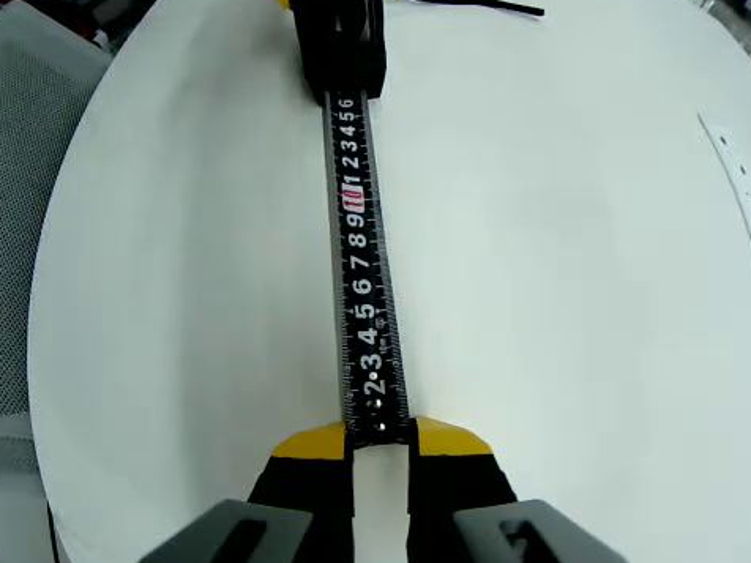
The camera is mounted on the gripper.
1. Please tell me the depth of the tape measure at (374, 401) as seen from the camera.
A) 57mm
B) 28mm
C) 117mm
C
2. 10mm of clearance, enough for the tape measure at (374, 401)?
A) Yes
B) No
B
